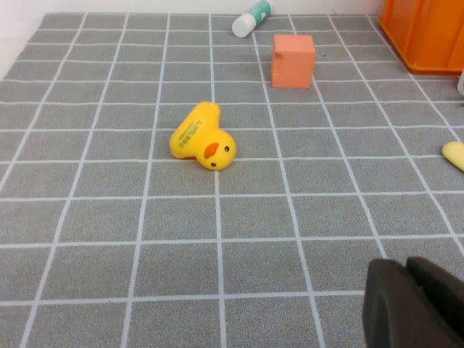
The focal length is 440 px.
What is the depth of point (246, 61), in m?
0.460
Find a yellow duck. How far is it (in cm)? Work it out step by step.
Position in the image: (204, 138)
Edges: (183, 120), (232, 160)
Size in the image = √((232 - 183)² + (160 - 120)²) = 63 px
Real size ≈ 4.4 cm
Distance = focal length × real size / size in the image = 440 × 4.4 / 63 = 30.7 cm
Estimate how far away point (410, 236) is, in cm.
27.5
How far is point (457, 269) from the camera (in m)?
0.256
